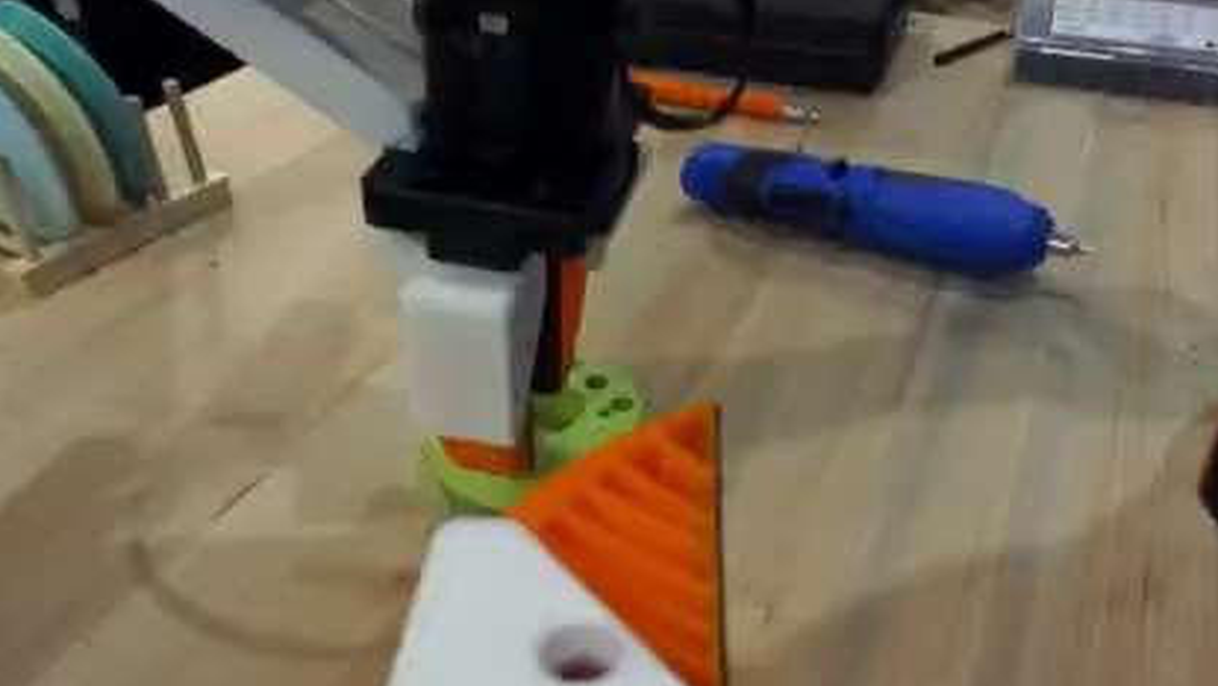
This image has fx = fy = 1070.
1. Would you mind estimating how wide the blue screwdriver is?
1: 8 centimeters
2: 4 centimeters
2
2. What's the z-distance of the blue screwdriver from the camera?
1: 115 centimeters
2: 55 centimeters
2
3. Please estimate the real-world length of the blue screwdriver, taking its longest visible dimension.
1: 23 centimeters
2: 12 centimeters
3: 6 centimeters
1
